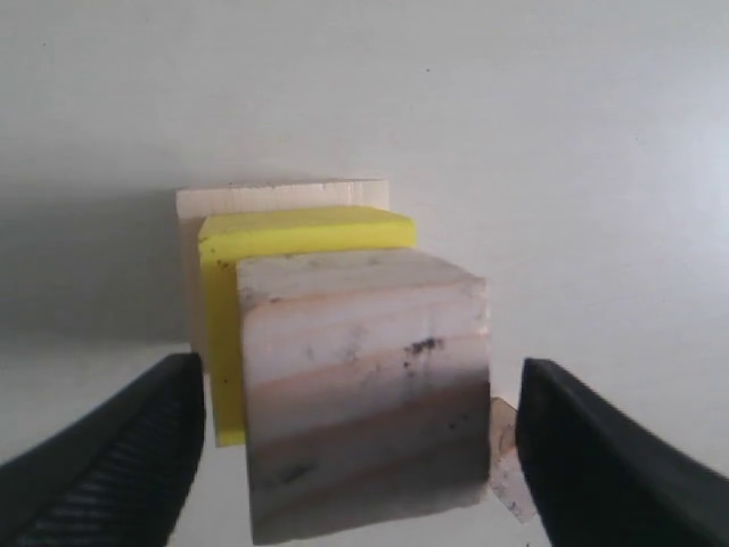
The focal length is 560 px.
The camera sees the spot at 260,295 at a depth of 11 centimeters.
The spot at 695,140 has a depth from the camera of 35 centimeters.
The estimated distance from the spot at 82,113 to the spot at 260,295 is 20 centimeters.
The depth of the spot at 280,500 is 11 centimeters.
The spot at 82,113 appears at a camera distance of 26 centimeters.
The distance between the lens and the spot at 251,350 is 11 centimeters.
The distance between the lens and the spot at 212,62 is 27 centimeters.
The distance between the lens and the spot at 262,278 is 13 centimeters.
